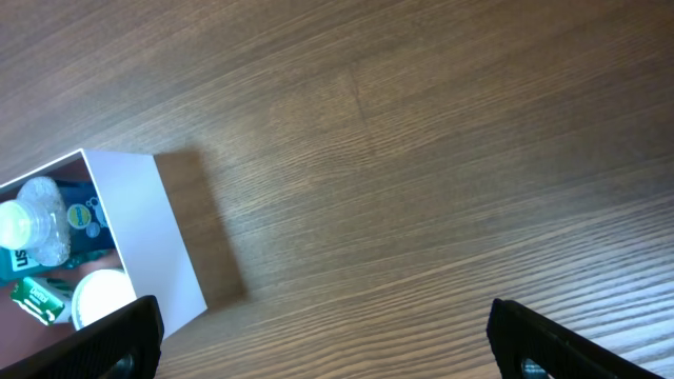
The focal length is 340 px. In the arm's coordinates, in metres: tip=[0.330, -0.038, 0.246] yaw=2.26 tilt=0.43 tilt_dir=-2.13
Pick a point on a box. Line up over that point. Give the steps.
Box: pixel (122, 173)
Where the gripper would land: (371, 217)
Offset right in the image ≈ -0.244 m
Offset up in the image ≈ 0.043 m
Image right, in the arm's axes = (cos(yaw), sin(yaw)) = (cos(2.26), sin(2.26)) = (-0.636, 0.772)
Image up, in the arm's axes = (-sin(yaw), cos(yaw)) = (-0.772, -0.636)
Move = offset right × image right + offset up × image up = -0.244 × (-0.636, 0.772) + 0.043 × (-0.772, -0.636) = (0.122, -0.216) m
Target = tip + move = (0.330, -0.038) + (0.122, -0.216) = (0.452, -0.254) m
Length of the move = √(0.122² + (-0.216)²) = 0.248 m
Lined up before the move (within 0.02 m)? 0.248 ≥ 0.02, so no
